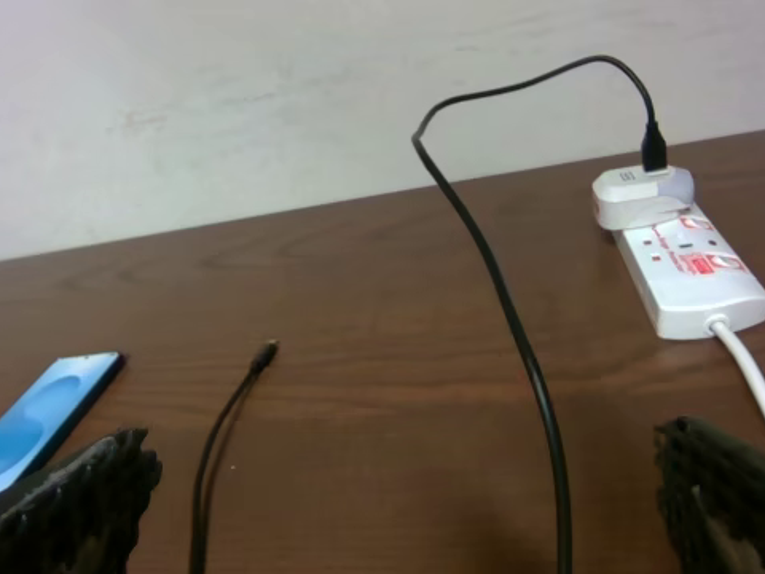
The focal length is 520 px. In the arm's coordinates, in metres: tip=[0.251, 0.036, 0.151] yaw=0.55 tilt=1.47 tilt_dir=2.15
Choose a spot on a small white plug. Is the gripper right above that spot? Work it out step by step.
Small white plug: at (643, 200)
Spot straight below the gripper: below the image
Error right in the image ≈ 0.163 m
Error up in the image ≈ 0.297 m
Image right, in the arm's axes = (cos(yaw), sin(yaw)) = (cos(0.55), sin(0.55)) = (0.853, 0.523)
Image up, in the arm's axes = (-sin(yaw), cos(yaw)) = (-0.523, 0.853)
Move = error right × image right + error up × image up = 0.163 × (0.853, 0.523) + 0.297 × (-0.523, 0.853) = (-0.016, 0.339) m
Goal = tip + move = (0.251, 0.036) + (-0.016, 0.339) = (0.235, 0.375) m
Distance to move = √((-0.016)² + 0.339²) = 0.339 m
Lined up (within 0.02 m)? 0.339 ≥ 0.02, so no
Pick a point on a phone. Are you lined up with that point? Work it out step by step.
Phone: at (23, 439)
Spot straight below the gripper: below the image
Error right in the image ≈ -0.315 m
Error up in the image ≈ 0.199 m
Image right, in the arm's axes = (cos(yaw), sin(yaw)) = (cos(0.55), sin(0.55)) = (0.853, 0.523)
Image up, in the arm's axes = (-sin(yaw), cos(yaw)) = (-0.523, 0.853)
Move = error right × image right + error up × image up = -0.315 × (0.853, 0.523) + 0.199 × (-0.523, 0.853) = (-0.373, 0.005) m
Goal = tip + move = (0.251, 0.036) + (-0.373, 0.005) = (-0.122, 0.041) m
Distance to move = √((-0.373)² + 0.005²) = 0.373 m
Lined up (within 0.02 m)? 0.373 ≥ 0.02, so no
